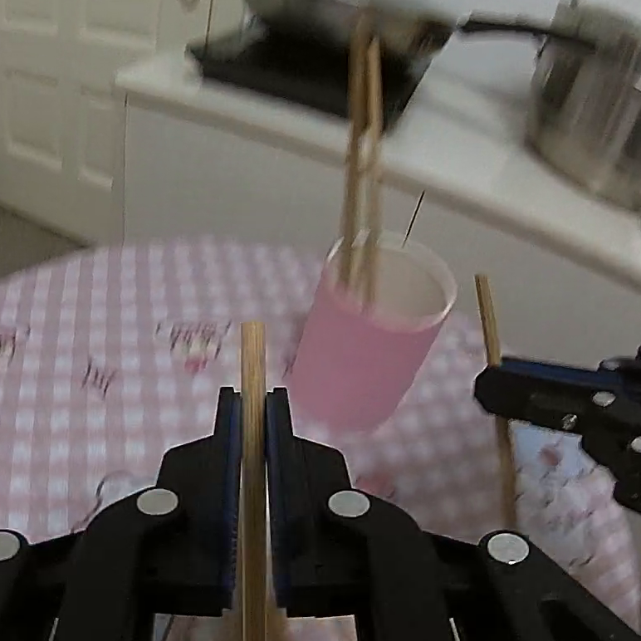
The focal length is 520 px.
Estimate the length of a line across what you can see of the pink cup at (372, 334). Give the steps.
Actual size ~ 13.1 cm
Edge pixels: (339, 430), (404, 242)
Apparent size = sqrt((404 - 339)**2 + (430 - 242)**2) = 199 px
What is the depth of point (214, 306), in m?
0.412
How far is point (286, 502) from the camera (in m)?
0.080
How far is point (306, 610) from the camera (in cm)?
6.7
